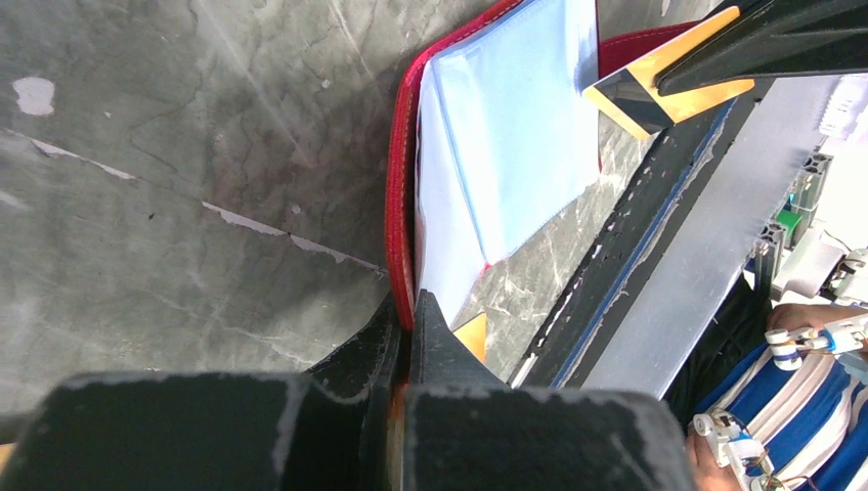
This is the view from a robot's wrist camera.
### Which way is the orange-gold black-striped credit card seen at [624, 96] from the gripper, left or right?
right

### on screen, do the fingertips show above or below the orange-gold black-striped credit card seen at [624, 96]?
below

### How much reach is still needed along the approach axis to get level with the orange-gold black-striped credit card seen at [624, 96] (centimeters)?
8.4

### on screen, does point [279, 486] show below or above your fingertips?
below

